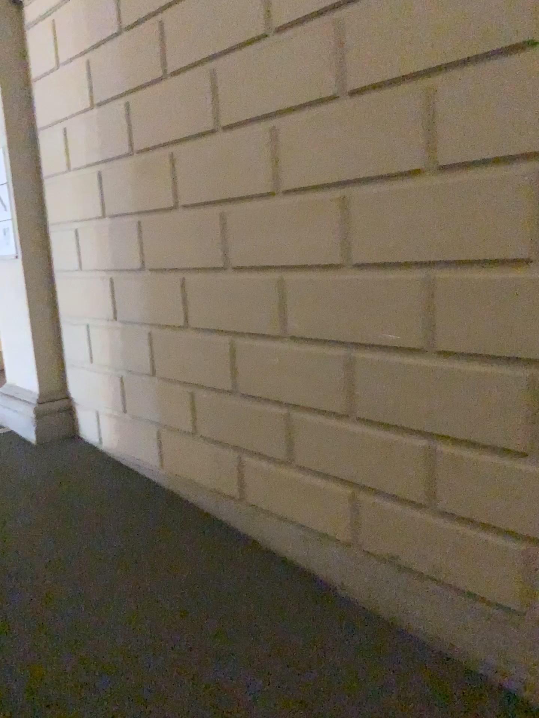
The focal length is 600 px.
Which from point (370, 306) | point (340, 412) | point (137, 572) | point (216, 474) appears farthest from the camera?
point (216, 474)

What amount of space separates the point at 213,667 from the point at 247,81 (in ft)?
7.06

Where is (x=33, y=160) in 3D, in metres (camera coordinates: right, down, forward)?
(-1.45, -1.18, 3.69)

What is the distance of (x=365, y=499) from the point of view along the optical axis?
7.42ft

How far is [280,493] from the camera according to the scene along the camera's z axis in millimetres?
2617

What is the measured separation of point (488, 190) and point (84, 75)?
2.45m

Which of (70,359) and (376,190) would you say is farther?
(70,359)

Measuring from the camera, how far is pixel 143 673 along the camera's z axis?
1.96 metres

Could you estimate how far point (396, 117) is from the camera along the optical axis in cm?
190

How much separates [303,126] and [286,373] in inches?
37.7

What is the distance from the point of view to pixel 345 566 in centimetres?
237

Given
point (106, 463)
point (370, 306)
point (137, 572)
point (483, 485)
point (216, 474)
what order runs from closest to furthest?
point (483, 485) → point (370, 306) → point (137, 572) → point (216, 474) → point (106, 463)

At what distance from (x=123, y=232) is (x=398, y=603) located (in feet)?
7.35

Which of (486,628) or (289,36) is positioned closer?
(486,628)

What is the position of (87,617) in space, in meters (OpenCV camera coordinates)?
(-0.67, 0.99, 2.21)

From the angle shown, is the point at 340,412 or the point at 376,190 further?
the point at 340,412

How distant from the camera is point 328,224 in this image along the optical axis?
2166 millimetres

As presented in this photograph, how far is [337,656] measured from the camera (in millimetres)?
2033

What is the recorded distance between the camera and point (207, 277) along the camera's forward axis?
107 inches

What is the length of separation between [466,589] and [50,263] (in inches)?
121

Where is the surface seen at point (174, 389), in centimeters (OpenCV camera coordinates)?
(-49, 20, 308)

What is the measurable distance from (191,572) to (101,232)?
1.92m

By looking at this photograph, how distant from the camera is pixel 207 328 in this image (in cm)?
279
